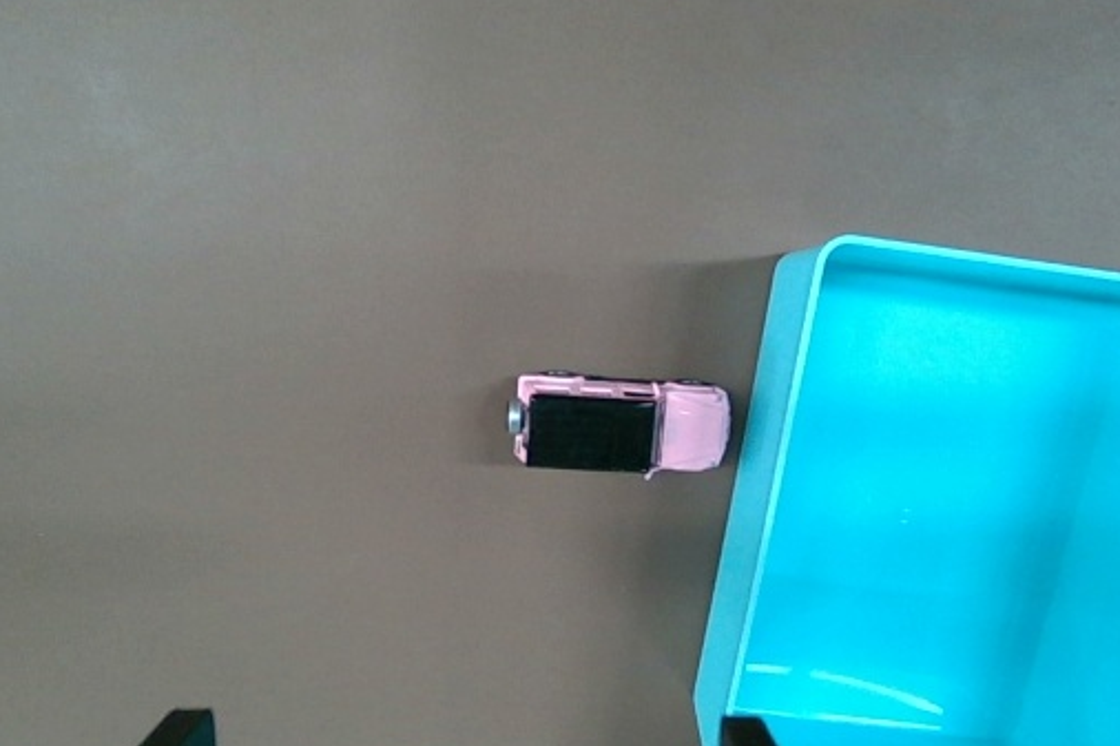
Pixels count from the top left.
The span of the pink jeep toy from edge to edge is 53 mm.
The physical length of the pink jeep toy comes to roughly 127 mm.
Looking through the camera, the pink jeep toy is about 478 mm away.
